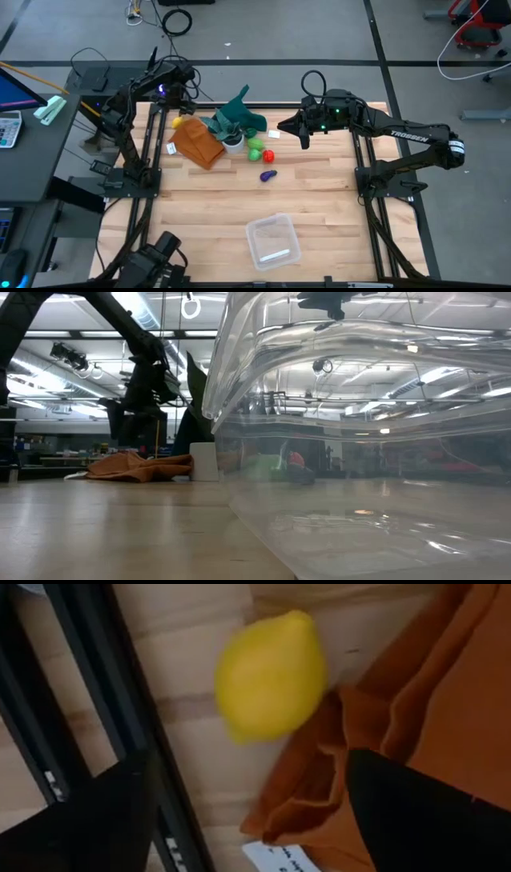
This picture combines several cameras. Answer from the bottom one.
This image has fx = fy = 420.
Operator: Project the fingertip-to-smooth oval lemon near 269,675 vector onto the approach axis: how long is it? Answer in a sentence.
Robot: The forward offset of the smooth oval lemon near 269,675 from the gripper's fingertips along the approach axis is 45 mm.
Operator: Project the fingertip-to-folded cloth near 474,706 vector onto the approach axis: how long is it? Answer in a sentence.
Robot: The forward offset of the folded cloth near 474,706 from the gripper's fingertips along the approach axis is 49 mm.
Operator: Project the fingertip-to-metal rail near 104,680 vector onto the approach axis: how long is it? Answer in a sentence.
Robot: The forward offset of the metal rail near 104,680 from the gripper's fingertips along the approach axis is 82 mm.
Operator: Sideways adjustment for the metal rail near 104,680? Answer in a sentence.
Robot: The lateral shift required before the jaws line up with the metal rail near 104,680 is 61 mm left.
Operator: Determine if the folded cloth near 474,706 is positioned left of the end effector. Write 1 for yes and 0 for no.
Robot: 0
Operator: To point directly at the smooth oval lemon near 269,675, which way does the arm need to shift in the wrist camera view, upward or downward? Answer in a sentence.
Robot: For the jaws to point directly at the smooth oval lemon near 269,675, the camera frame direction is up.
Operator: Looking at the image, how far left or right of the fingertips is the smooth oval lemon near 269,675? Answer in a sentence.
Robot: Lining my fingers up with the smooth oval lemon near 269,675 takes a sideways move of 8 mm right.
